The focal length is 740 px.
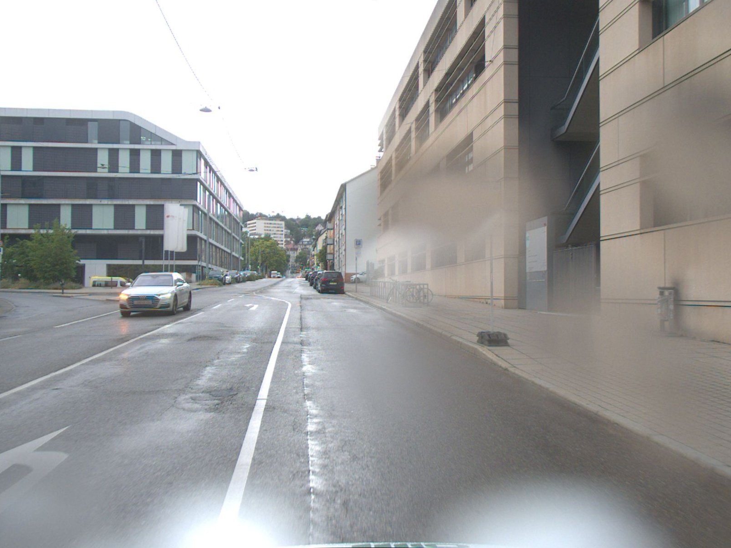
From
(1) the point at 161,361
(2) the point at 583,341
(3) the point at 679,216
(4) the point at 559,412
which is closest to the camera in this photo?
(4) the point at 559,412

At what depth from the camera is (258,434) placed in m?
7.02

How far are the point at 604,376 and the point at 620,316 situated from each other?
8970mm

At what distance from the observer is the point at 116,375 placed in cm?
1106

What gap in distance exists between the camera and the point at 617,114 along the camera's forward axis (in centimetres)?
1910

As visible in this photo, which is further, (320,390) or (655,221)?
(655,221)

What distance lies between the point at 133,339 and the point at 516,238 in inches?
687

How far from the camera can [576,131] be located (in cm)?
2989

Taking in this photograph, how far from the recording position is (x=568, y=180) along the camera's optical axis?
32.0 meters

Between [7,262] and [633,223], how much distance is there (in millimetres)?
72804

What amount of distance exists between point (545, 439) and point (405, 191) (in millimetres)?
51475

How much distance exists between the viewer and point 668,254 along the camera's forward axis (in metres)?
16.4

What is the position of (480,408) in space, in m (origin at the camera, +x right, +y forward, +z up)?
(1.31, 8.42, -1.46)

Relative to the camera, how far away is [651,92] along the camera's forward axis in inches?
682

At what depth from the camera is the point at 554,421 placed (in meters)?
7.81

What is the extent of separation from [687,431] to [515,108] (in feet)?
80.1

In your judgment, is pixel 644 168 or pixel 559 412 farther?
pixel 644 168

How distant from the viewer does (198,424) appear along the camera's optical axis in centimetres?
752

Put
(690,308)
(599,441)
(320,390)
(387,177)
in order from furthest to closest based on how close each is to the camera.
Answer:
1. (387,177)
2. (690,308)
3. (320,390)
4. (599,441)

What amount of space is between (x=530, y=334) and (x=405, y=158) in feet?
156

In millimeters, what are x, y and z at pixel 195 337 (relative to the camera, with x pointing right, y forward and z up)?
(-3965, 17277, -1410)

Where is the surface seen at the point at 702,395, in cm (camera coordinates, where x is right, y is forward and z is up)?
(410, 896, -141)

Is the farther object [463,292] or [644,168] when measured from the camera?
[463,292]
